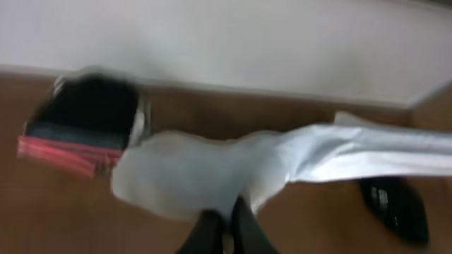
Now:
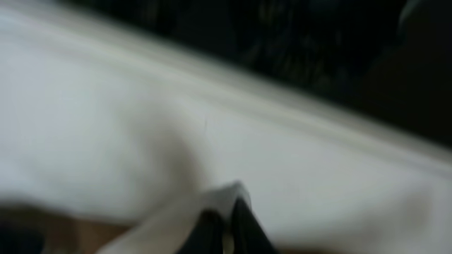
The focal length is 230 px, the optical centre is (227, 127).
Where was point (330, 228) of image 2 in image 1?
[315, 75]
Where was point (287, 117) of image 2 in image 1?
out of view
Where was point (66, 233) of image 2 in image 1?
[136, 93]
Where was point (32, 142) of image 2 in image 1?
[106, 24]
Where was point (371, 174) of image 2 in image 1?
[335, 18]
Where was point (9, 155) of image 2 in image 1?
[95, 37]
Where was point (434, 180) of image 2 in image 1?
[387, 18]
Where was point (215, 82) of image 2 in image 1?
out of view
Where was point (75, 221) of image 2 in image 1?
[139, 87]
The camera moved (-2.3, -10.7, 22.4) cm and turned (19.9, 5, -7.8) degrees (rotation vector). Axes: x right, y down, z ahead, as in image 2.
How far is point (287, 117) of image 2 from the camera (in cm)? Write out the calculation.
In image 1: out of view, so can't triangulate
Depth by eye ≈ 32.1 cm
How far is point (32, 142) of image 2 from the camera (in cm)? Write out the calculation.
In image 1: (106, 24)
Lens distortion: small
Corrected for the turn = (106, 24) rotated by (-19.9, -5, 7.8) degrees = (102, 92)
Parallax in x = 102 - 32 = 70 px
Pixels from centre = 102 - 227 = -125 px
Depth = (focal length × move right - pixels from centre × move ahead) / parallax = (230 × (-2.3) - (-125) × 22.4) / 70 = (-529 - (-2800)) / 70 = 2271 / 70 = 32.4 cm
